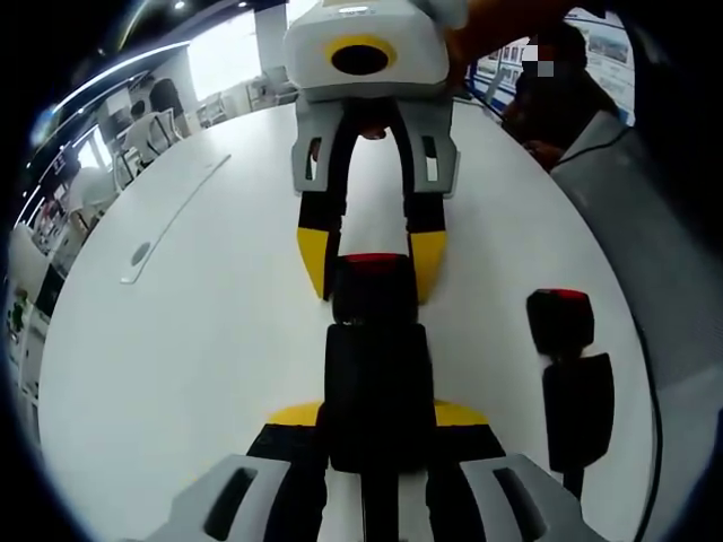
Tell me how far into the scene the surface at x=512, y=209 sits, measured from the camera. around 9.0 inches
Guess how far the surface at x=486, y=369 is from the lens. around 5.4 inches
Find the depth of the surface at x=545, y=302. around 5.3 inches
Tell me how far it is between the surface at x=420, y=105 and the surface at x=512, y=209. around 7.1 inches
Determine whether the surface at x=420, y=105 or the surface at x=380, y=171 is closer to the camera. the surface at x=420, y=105
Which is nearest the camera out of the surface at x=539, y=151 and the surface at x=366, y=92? the surface at x=366, y=92
